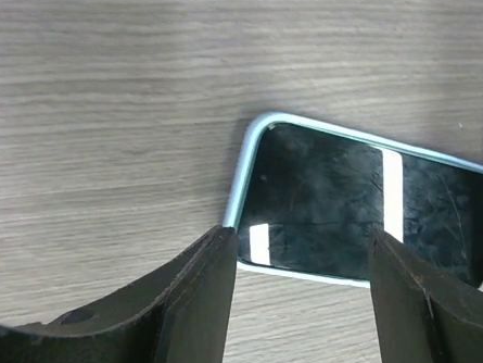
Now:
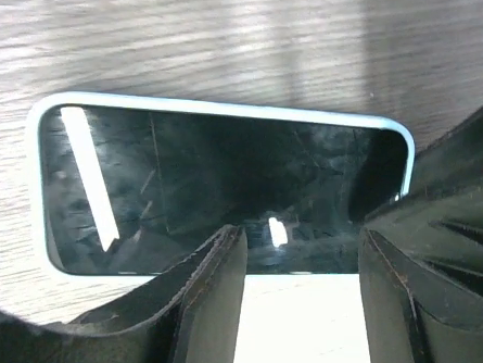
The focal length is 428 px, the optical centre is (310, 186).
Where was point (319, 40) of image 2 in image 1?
[429, 78]
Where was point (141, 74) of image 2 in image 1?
[295, 90]
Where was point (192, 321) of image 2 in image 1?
on the gripper
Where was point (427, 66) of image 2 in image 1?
out of view
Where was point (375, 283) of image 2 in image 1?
on the gripper
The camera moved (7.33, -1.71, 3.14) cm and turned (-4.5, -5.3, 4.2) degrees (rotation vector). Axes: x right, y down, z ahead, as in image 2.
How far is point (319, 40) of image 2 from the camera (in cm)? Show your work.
In image 1: (429, 78)
Lens distortion: small
Without the rotation = (429, 78) rotated by (4.5, 5.3, -4.2) degrees = (466, 27)
Shift in x = 466 − 319 = 147 px
Pixels from centre = 466 − 310 = 156 px
Depth = (focal length × move right − pixels from centre × move ahead) / shift = (428 × 7.33 − 156 × 3.14) / 147 = (3137.24 − 489.84) / 147 = 2647.4 / 147 = 18.0 cm
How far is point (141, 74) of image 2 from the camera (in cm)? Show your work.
In image 1: (295, 90)
Lens distortion: small
Without the rotation = (295, 90) rotated by (4.5, 5.3, -4.2) degrees = (326, 54)
Shift in x = 326 − 141 = 185 px
Pixels from centre = 326 − 310 = 16 px
Depth = (focal length × move right − pixels from centre × move ahead) / shift = (428 × 7.33 − 16 × 3.14) / 185 = (3137.24 − 50.24) / 185 = 3087 / 185 = 16.7 cm
